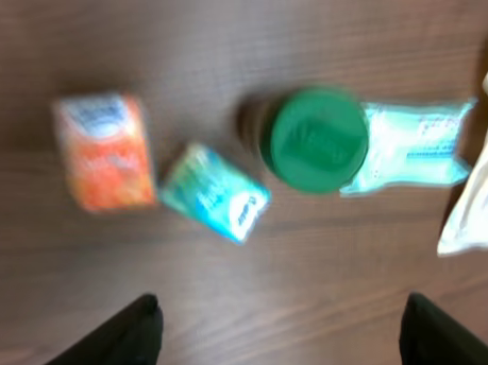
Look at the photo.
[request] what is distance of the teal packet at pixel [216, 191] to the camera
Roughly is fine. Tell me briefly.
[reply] From the lens, the teal packet at pixel [216, 191] is about 10 inches away.
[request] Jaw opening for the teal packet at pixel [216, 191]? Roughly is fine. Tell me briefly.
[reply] The teal packet at pixel [216, 191] measures 2 inches across.
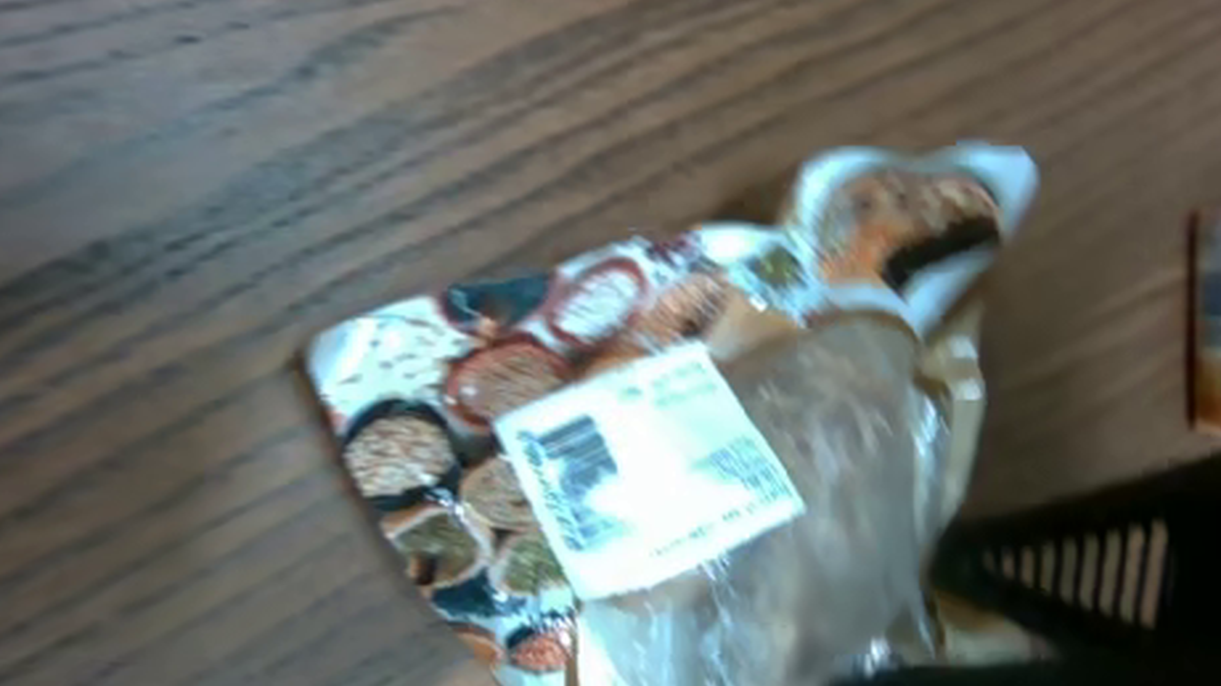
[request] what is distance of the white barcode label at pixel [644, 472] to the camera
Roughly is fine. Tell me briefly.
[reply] From the lens, the white barcode label at pixel [644, 472] is about 7 inches away.
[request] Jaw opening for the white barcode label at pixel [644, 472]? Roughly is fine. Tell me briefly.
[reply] The white barcode label at pixel [644, 472] measures 2 inches across.
